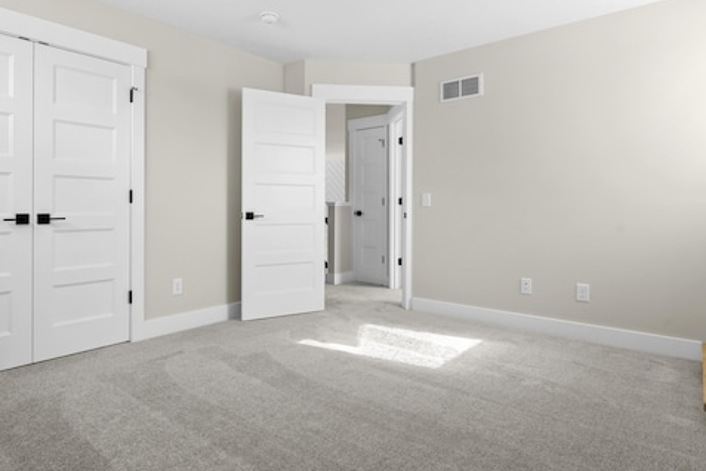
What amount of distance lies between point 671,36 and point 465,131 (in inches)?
61.9

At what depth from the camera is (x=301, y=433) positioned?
2116 mm

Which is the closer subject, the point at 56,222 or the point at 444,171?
the point at 56,222

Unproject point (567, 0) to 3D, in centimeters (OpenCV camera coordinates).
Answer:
(145, -160, 326)

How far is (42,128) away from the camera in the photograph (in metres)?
2.89

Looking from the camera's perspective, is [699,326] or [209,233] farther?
[209,233]

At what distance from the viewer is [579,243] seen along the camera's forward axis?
12.2ft

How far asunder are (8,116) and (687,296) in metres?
4.45

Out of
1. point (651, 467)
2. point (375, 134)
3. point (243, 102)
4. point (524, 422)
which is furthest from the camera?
point (375, 134)

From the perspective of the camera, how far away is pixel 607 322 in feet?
11.9

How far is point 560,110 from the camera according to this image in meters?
3.76

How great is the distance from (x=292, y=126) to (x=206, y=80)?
845 millimetres

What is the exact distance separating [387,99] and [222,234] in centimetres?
200

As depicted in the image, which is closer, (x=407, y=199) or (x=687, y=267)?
(x=687, y=267)

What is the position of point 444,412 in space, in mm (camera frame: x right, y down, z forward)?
(435, 843, 2364)

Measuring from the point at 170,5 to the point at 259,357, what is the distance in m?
2.50

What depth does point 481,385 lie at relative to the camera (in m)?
2.71

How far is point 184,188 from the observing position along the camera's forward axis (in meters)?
3.81

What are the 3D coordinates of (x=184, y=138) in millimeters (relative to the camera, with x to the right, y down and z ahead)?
(-1369, -788, 3783)

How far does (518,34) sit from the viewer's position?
153 inches

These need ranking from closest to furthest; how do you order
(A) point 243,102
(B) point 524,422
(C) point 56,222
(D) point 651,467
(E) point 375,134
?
1. (D) point 651,467
2. (B) point 524,422
3. (C) point 56,222
4. (A) point 243,102
5. (E) point 375,134

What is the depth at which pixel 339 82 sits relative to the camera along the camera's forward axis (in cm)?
451

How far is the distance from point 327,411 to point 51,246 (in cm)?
207
